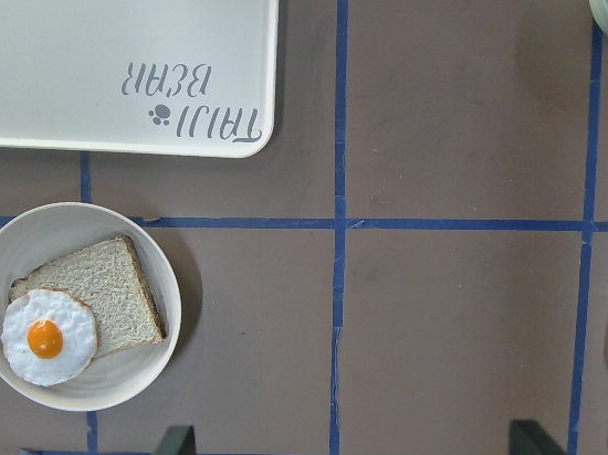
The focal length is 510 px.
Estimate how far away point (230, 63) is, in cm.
48.1
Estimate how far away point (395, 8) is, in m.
0.475
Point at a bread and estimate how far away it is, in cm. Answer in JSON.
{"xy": [103, 275], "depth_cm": 48.5}
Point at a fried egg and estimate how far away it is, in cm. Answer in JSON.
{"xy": [49, 336], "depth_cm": 47.8}
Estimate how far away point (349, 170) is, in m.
0.491
